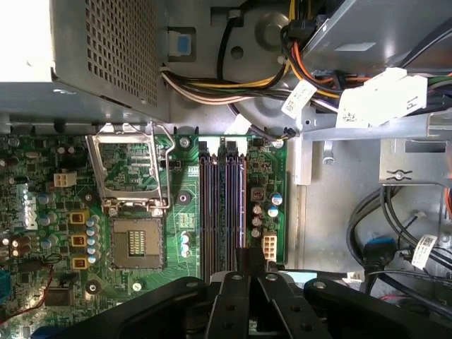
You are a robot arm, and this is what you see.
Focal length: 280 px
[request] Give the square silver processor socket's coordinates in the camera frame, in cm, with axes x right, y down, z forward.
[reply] [-7.1, 5.7, 22.3]
